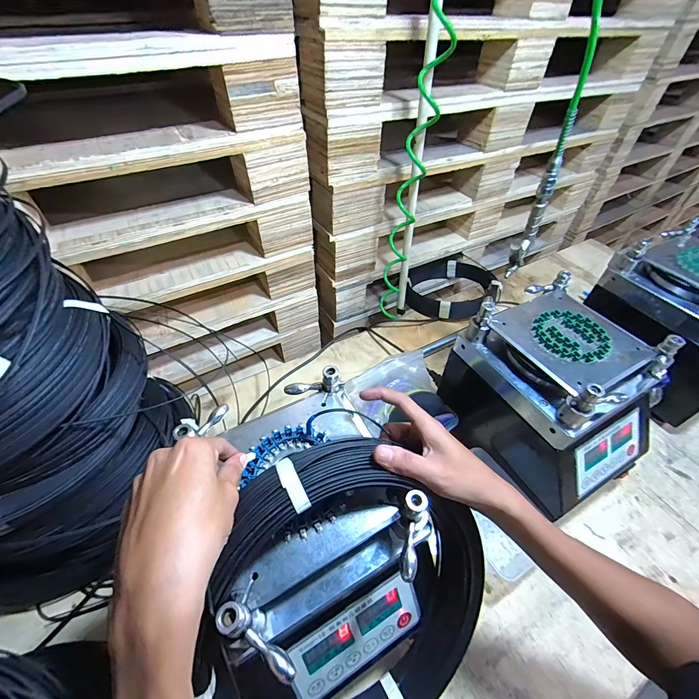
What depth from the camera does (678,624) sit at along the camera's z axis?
30.0 centimetres

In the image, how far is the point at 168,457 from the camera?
0.25m

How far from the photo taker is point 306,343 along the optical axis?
980mm

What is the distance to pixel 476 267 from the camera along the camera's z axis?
1005 mm

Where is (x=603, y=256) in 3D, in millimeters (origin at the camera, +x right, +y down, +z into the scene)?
(852, -312, 1128)

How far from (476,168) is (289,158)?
506 mm

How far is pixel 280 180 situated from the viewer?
2.120 feet

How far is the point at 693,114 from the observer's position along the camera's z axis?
108.2 cm

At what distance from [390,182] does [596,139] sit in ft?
2.38

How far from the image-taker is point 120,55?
0.45 meters

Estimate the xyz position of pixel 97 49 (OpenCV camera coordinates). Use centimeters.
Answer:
(-32.5, -38.7, 43.2)

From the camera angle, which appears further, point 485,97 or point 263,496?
point 485,97

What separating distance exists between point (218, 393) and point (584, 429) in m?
0.67

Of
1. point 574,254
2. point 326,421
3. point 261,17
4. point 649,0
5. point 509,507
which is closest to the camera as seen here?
point 509,507

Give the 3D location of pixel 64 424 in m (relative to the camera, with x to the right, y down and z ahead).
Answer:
(-0.333, 0.088, 0.392)

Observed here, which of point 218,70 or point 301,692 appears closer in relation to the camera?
point 301,692

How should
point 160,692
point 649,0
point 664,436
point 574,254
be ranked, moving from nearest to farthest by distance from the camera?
point 160,692 → point 664,436 → point 649,0 → point 574,254

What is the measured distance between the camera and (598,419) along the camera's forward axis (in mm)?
443

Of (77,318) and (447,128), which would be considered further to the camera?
(447,128)

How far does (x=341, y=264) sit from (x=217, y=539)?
694mm

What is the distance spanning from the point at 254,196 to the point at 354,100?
244 mm

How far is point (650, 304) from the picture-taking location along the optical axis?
0.66 m

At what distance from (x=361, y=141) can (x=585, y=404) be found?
60.7cm
